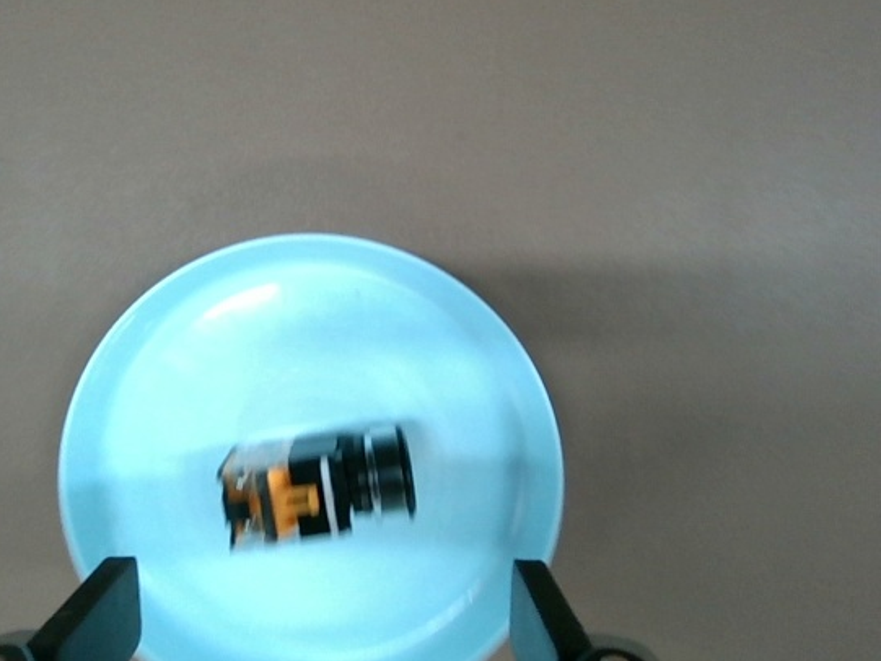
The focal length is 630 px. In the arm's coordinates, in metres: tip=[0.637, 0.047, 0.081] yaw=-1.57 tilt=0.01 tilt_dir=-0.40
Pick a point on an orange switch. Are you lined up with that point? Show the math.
Orange switch: at (319, 485)
Where the gripper would land: (335, 521)
Gap right in the picture ≈ -0.005 m
Gap up in the picture ≈ 0.013 m
Picture right, in the arm's axes = (cos(yaw), sin(yaw)) = (cos(-1.57), sin(-1.57)) = (0.001, -1.000)
Picture up, in the arm's axes = (-sin(yaw), cos(yaw)) = (1.000, 0.001)
Move = gap right · picture right + gap up · picture up = -0.005 · (0.001, -1.000) + 0.013 · (1.000, 0.001) = (0.013, 0.005) m
Goal = tip + move = (0.637, 0.047) + (0.013, 0.005) = (0.650, 0.052) m
Distance to move = √(0.013² + 0.005²) = 0.014 m
Lined up (within 0.02 m)? 0.014 < 0.02, so yes
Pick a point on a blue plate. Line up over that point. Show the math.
Blue plate: at (313, 324)
Where the gripper would land: (335, 521)
Gap right in the picture ≈ -0.007 m
Gap up in the picture ≈ 0.068 m
Picture right, in the arm's axes = (cos(yaw), sin(yaw)) = (cos(-1.57), sin(-1.57)) = (0.001, -1.000)
Picture up, in the arm's axes = (-sin(yaw), cos(yaw)) = (1.000, 0.001)
Move = gap right · picture right + gap up · picture up = -0.007 · (0.001, -1.000) + 0.068 · (1.000, 0.001) = (0.068, 0.007) m
Goal = tip + move = (0.637, 0.047) + (0.068, 0.007) = (0.705, 0.054) m
Distance to move = √(0.068² + 0.007²) = 0.068 m
Lined up before the move (within 0.02 m)? 0.068 ≥ 0.02, so no
